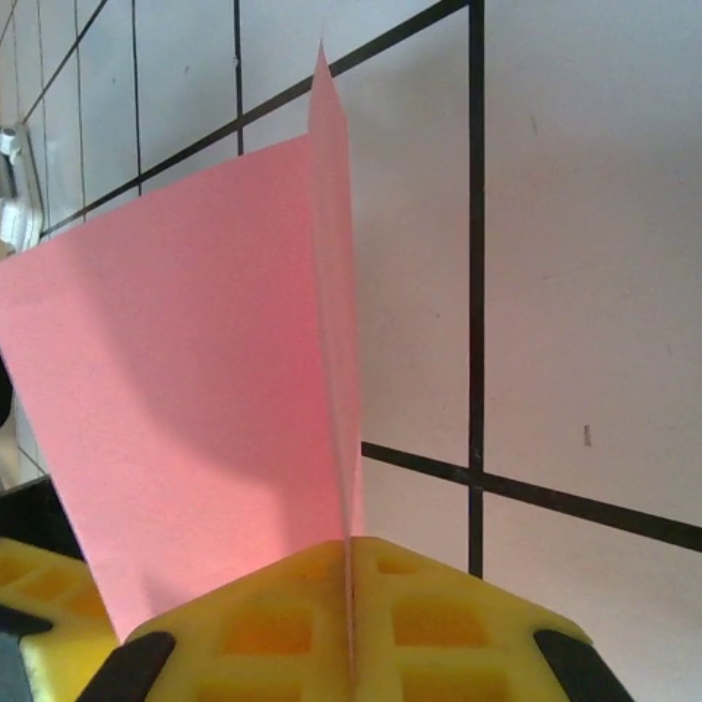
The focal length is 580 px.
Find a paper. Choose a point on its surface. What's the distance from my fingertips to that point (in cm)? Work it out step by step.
Where the fingertips would meet: at (350, 570), depth: about 9.3 cm
Paper: at (177, 337), depth: about 10.5 cm
Ahead = object depth - fingertip depth = 10.5 - 9.3 = 1.2 cm
Right of the fingertips: about -3.1 cm
Down from the fingertips: about -3.8 cm
Total distance = sqrt(ahead^2 + right^2 + down^2) = sqrt(1.2^2 + (-3.1)^2 + (-3.8)^2) = 5.0 cm
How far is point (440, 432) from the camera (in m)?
0.130
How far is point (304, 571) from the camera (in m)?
0.078
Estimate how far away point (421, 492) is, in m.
0.136
